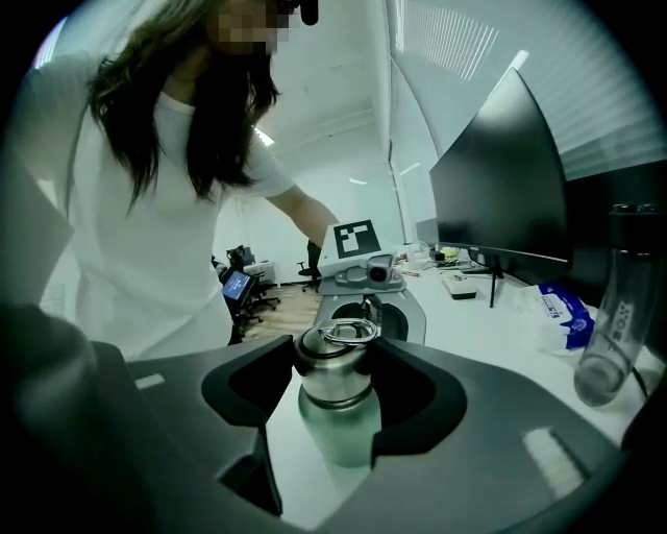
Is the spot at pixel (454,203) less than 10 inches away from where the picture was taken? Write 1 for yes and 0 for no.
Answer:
0
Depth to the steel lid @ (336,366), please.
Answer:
About 2.8 inches.
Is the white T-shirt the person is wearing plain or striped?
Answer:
Plain
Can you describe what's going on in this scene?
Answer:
A gripper with black jaws is positioned around a green bottle with a metallic top in a bright, white-walled office. A person with long dark hair and a white T-shirt leans in on the left, reaching toward a device with a black-and-white square marker. On the right, a white desk holds a screen, a clear bottle and a few other items.
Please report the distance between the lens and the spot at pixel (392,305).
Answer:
About 6.0 inches.
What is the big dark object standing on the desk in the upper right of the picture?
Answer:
A computer monitor
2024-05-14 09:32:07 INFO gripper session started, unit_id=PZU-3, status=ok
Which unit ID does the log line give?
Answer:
The unit ID in the log line is PZU-3.
